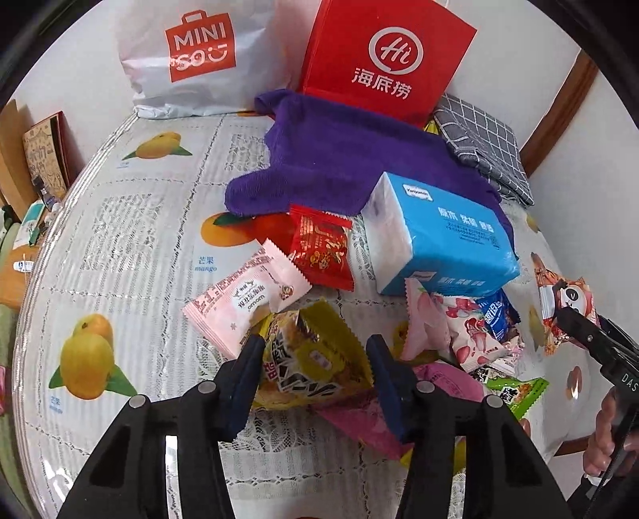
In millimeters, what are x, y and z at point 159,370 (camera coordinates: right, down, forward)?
(-98, 59, 124)

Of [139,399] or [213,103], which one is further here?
[213,103]

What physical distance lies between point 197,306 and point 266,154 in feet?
0.634

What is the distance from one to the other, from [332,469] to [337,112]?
1.378 feet

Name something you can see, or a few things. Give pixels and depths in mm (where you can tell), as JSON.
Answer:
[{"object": "green packet", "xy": [515, 391]}, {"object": "strawberry-print packet", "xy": [475, 331], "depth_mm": 167}, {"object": "pale pink wafer packet", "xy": [248, 296], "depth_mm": 144}, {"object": "red foil packet", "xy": [324, 252], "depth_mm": 174}, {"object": "yellow snack packet", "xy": [316, 355], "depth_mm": 97}]

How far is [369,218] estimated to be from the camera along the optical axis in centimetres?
21.5

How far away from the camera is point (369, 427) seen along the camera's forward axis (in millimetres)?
110

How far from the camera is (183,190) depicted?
0.195 meters

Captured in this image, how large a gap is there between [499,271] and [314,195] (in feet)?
0.610

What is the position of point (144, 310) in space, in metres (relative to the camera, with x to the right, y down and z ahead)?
(-0.118, 0.023, 0.139)

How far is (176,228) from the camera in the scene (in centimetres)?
17.4

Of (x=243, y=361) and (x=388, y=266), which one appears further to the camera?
(x=388, y=266)

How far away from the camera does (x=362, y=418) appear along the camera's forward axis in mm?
115

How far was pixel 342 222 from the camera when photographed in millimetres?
205

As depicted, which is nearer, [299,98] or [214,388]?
[214,388]

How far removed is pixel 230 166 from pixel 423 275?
0.693 feet

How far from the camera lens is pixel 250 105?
286 mm

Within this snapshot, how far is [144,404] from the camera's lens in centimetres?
6.1
